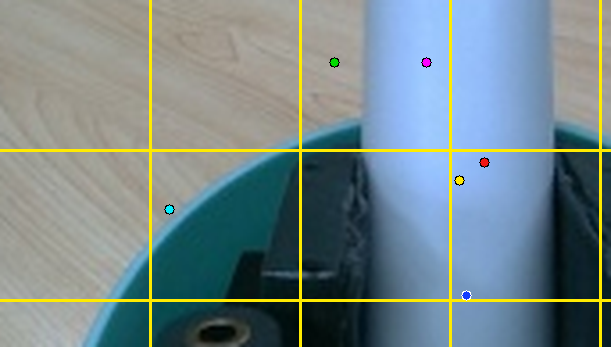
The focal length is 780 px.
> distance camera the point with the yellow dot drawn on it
88mm
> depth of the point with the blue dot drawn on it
87mm
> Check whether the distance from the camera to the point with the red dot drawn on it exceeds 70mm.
yes
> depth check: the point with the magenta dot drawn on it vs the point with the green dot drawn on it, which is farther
the point with the green dot drawn on it
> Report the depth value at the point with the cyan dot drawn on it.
248mm
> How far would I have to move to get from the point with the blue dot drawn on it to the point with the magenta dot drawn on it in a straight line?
27mm
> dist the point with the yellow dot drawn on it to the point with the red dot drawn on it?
4mm
